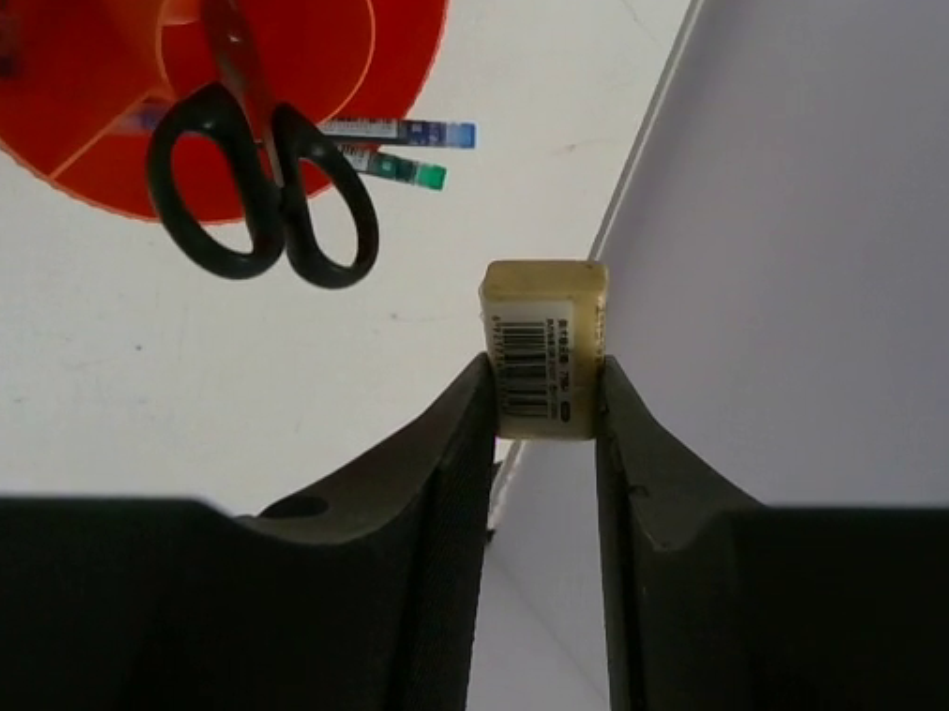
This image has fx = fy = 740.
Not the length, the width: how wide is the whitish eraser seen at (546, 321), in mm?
roughly 21 millimetres
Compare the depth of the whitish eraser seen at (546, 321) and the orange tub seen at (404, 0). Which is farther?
the orange tub
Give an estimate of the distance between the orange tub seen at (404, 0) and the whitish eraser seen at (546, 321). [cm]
roughly 19.5 centimetres
